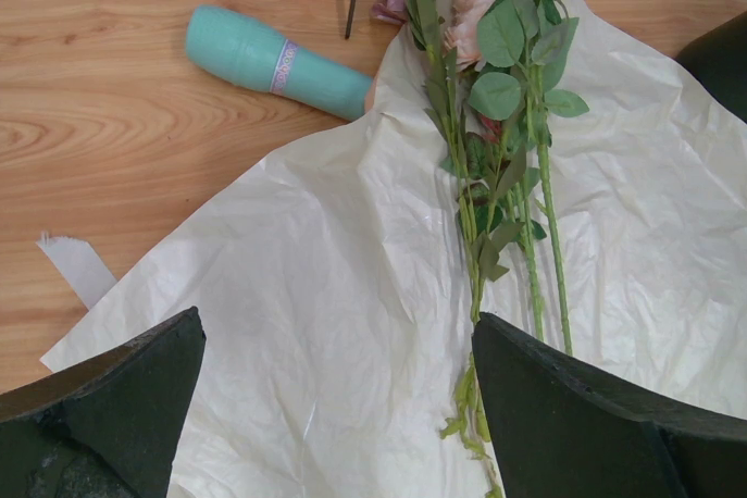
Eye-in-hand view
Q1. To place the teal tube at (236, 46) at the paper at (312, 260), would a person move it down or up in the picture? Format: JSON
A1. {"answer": "down"}

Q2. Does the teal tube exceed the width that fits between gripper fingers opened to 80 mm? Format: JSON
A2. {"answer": false}

